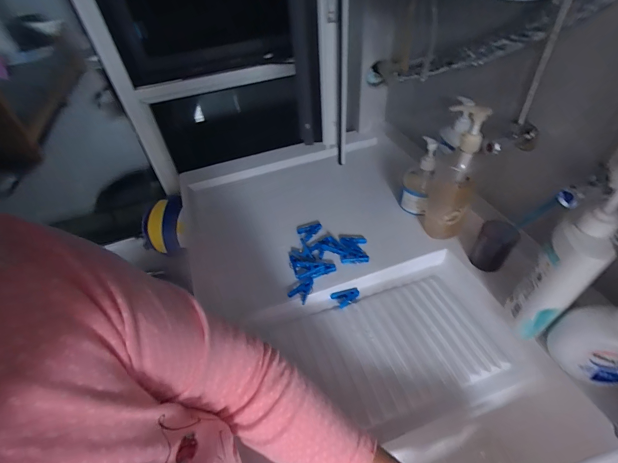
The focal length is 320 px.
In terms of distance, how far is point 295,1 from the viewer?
72.1cm

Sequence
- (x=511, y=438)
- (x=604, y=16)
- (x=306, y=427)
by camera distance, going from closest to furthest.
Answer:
(x=306, y=427), (x=604, y=16), (x=511, y=438)

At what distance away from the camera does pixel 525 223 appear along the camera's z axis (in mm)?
558

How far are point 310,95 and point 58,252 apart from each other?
0.991 m

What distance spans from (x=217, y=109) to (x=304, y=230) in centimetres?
59.2

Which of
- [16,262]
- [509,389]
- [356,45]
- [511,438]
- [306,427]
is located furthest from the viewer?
[356,45]

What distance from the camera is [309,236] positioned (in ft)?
2.311

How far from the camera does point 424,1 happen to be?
1.815 ft

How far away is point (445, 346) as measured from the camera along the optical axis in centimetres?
52.9

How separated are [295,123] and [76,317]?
42.47 inches

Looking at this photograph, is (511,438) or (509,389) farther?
(511,438)

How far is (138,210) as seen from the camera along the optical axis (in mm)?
1490

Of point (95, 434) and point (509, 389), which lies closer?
point (95, 434)

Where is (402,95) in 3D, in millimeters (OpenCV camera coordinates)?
(261, -378, 879)

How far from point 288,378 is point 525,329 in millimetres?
388

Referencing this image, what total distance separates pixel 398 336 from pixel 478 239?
0.252m

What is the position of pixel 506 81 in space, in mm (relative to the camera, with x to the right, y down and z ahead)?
(340, -259, 545)

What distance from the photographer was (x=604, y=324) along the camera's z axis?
40.7 cm

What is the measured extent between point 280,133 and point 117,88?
1.767 ft

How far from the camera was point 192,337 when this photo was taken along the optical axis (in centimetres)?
26.7

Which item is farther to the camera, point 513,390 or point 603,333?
point 513,390

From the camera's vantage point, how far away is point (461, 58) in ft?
2.059

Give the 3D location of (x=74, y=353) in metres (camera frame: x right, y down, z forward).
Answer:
(-0.131, 0.069, 0.178)
